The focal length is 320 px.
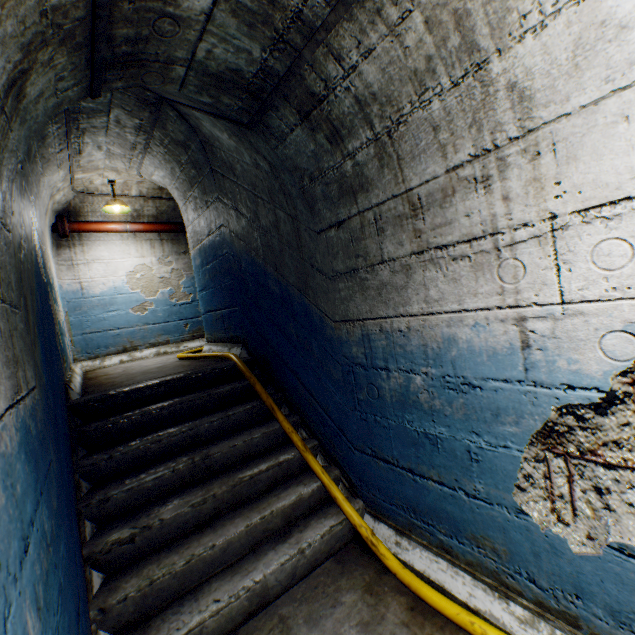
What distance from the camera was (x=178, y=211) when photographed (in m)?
6.44

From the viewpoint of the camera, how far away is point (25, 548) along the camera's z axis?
80cm

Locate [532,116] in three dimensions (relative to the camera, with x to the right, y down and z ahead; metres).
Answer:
(0.81, -0.76, 1.21)

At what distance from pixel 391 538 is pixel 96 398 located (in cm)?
259

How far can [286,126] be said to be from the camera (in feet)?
6.50

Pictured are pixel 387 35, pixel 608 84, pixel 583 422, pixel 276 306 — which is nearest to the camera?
pixel 608 84

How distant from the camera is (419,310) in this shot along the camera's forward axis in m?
1.78

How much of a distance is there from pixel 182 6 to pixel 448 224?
149 centimetres

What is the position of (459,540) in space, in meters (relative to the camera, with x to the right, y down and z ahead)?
(0.80, 1.26, 1.81)

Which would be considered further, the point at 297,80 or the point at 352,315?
the point at 352,315

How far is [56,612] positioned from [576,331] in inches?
78.6

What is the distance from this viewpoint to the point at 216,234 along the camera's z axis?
3968 mm

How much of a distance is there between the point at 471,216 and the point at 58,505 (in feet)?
7.25

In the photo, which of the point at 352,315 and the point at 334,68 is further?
the point at 352,315

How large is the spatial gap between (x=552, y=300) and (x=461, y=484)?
1.09 metres

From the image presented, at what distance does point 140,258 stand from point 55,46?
18.4 feet

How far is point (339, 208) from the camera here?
211 cm

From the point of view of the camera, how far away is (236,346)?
3.94 metres

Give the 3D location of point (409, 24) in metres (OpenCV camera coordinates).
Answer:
(0.38, -1.20, 1.30)

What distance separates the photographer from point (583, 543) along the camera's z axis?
1.32 metres

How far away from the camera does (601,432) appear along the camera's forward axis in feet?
3.99

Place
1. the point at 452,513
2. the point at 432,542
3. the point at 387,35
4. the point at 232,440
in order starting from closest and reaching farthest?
the point at 387,35 < the point at 452,513 < the point at 432,542 < the point at 232,440

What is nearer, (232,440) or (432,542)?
(432,542)
